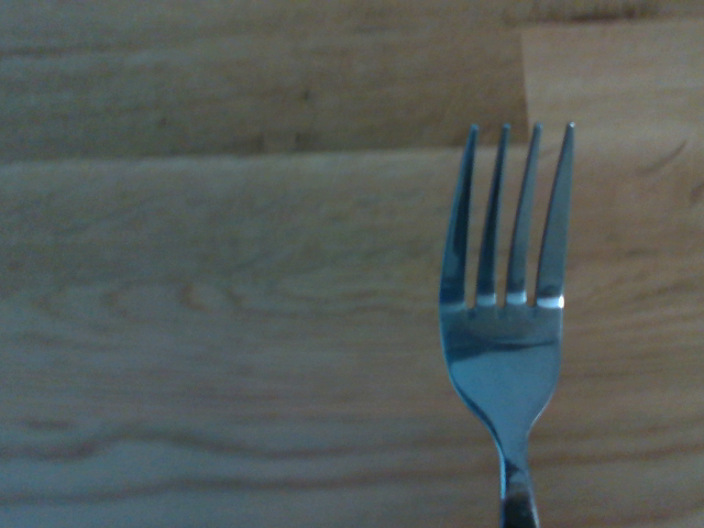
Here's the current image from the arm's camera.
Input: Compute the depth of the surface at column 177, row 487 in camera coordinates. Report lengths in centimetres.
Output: 22.1 cm
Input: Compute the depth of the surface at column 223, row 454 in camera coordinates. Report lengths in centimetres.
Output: 22.2 cm
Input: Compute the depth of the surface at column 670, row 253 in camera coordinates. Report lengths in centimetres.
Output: 22.4 cm
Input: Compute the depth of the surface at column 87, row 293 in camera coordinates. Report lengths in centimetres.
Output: 23.5 cm
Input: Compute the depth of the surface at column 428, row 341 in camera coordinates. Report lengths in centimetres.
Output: 22.4 cm
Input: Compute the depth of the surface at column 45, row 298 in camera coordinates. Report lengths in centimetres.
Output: 23.6 cm
